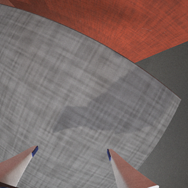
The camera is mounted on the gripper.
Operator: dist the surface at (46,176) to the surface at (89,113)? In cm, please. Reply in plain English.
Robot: distance from the surface at (46,176) to the surface at (89,113) is roughly 12.0 cm
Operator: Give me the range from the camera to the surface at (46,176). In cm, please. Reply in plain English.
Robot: From where the picture was taken, the surface at (46,176) is about 14.8 cm away.
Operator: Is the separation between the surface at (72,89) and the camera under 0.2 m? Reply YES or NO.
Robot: YES
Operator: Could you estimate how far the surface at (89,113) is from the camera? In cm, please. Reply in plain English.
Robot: The camera is separated from the surface at (89,113) by 14.3 cm.
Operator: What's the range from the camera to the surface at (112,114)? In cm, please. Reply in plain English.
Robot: In camera coordinates, the surface at (112,114) has a depth of 14.5 cm.
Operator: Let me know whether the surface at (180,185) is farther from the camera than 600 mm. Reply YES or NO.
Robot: YES
